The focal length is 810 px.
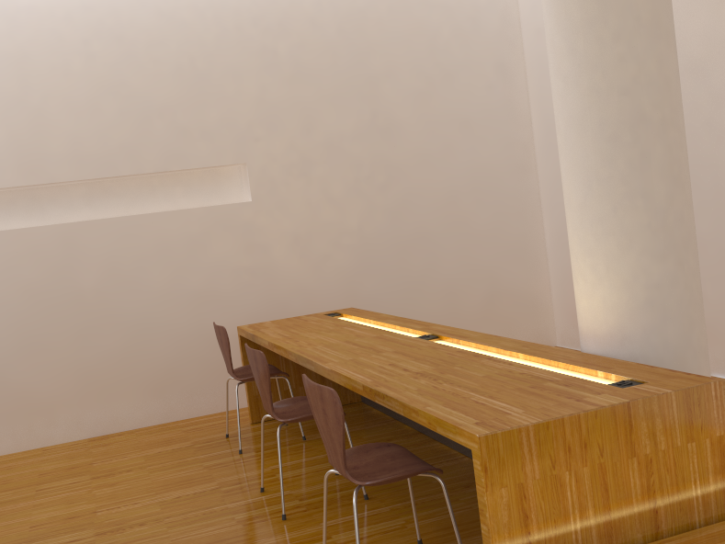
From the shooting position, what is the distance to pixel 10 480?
443 cm

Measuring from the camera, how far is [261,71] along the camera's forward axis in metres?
5.52

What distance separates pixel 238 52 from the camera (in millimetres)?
5461

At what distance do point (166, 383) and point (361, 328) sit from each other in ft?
5.80

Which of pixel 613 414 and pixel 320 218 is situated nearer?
pixel 613 414

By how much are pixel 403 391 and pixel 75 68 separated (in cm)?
358

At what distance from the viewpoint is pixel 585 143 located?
9.06 feet

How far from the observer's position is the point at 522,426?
2.07 meters

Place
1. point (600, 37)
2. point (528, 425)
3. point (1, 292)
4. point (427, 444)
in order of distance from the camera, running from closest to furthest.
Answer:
point (528, 425)
point (600, 37)
point (427, 444)
point (1, 292)

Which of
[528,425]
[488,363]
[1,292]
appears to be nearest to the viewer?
[528,425]

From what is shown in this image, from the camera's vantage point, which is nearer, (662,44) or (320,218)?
(662,44)

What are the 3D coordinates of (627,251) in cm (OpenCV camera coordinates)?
(88, -7, 273)

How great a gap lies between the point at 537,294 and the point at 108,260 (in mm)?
3159

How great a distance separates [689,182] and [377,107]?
3.28 m

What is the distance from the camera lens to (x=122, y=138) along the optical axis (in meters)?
5.22

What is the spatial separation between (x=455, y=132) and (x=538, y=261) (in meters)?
1.18

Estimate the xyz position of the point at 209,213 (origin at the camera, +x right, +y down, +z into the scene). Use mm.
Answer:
(-1025, -390, 5417)

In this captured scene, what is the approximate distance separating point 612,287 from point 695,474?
0.73 metres

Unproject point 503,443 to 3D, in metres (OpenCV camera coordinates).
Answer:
(0.35, 0.43, 2.05)

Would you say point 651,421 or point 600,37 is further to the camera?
point 600,37

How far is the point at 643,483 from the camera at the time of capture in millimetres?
2193

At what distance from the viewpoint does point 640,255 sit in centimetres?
272

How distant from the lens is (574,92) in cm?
277
